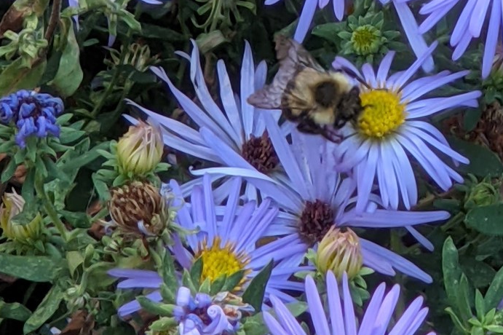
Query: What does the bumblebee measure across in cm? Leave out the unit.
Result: 1.0
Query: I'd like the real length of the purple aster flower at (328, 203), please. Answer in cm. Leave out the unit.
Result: 4.0
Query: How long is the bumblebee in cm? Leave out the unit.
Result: 1.4
